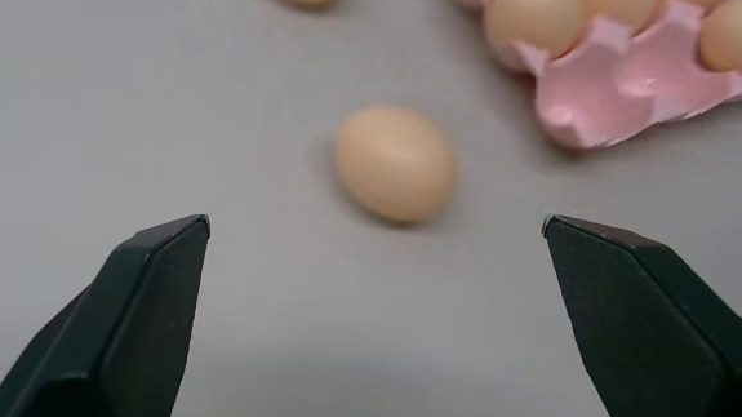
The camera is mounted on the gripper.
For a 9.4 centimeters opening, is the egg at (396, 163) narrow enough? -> yes
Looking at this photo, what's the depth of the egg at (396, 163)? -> 6.6 inches from the camera.
